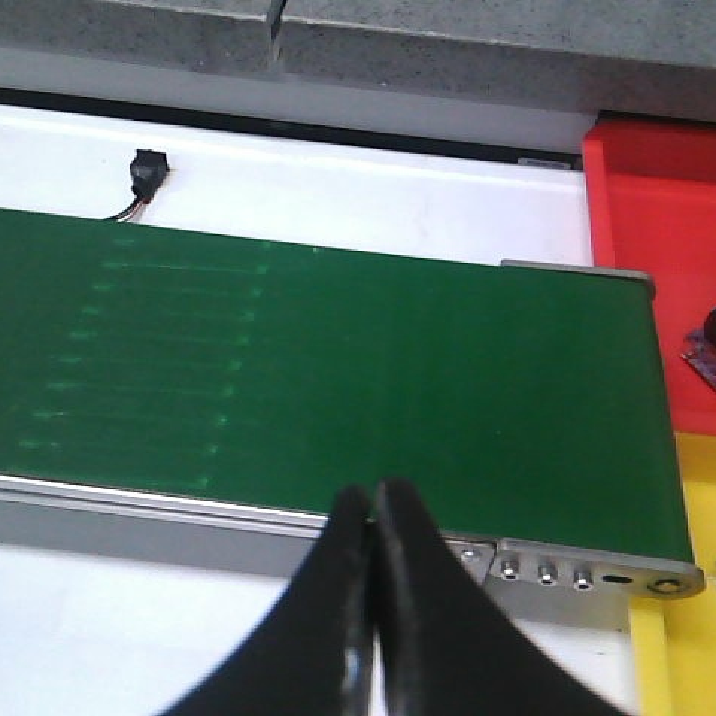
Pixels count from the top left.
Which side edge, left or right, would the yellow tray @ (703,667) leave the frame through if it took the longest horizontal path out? left
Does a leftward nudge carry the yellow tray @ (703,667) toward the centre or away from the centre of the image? toward the centre
